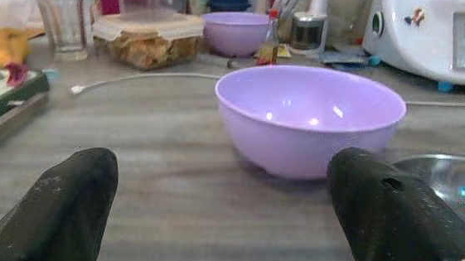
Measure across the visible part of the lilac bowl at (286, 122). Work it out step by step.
True size: about 11.5 cm
Edge pixels: (224, 122), (400, 122)
Size in pixels = 400 - 224 = 176 px
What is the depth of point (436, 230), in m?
0.06
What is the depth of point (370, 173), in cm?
8.0
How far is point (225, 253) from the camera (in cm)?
19.9
